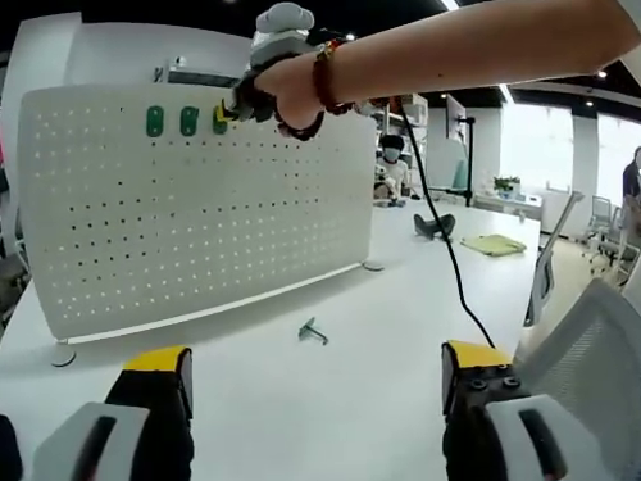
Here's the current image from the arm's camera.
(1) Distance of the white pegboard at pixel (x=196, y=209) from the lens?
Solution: 37.8 centimetres
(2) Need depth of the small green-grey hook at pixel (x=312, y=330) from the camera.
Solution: 40.4 centimetres
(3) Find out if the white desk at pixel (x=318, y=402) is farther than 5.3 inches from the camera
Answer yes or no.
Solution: Yes
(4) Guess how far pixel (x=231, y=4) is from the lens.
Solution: 200.3 centimetres
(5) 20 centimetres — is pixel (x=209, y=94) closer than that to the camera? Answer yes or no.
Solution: No
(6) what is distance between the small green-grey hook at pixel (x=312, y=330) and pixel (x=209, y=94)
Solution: 39.2 centimetres
